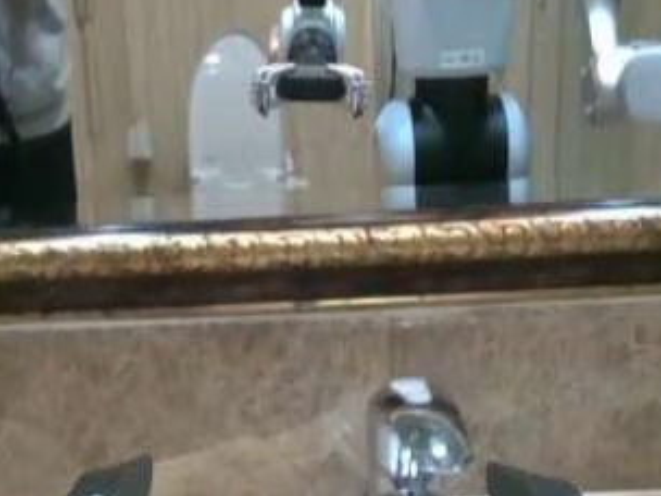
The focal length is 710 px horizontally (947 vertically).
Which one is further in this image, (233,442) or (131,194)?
(131,194)

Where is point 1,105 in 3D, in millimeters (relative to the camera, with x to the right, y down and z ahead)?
(-695, -226, 1427)

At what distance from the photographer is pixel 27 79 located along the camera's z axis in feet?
4.705

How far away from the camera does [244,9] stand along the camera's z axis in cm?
269.6

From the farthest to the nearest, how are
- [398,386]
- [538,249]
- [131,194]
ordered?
[131,194], [538,249], [398,386]

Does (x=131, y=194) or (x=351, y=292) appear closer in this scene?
(x=351, y=292)

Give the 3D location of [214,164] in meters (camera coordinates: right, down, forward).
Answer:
(-0.417, -0.226, 2.471)

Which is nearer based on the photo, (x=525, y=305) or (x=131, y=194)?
(x=525, y=305)

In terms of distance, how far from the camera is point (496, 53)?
1.064 meters

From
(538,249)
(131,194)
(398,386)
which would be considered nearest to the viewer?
(398,386)

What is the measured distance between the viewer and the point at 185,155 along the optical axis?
2.779m

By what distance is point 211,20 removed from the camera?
269.3 centimetres

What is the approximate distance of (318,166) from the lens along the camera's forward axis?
2628 millimetres

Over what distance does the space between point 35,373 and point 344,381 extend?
0.231 metres

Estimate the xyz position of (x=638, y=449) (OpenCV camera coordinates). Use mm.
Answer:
(226, 111, 531)

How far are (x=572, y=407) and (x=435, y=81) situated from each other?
0.627 m

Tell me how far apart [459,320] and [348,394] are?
9.0 centimetres

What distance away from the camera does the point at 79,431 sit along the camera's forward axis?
520 mm

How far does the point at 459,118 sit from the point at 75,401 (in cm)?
73.2

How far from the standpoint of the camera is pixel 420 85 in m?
1.092

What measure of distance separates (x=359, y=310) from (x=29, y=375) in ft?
0.821

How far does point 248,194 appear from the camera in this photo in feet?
8.007

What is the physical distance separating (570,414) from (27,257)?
40.4cm
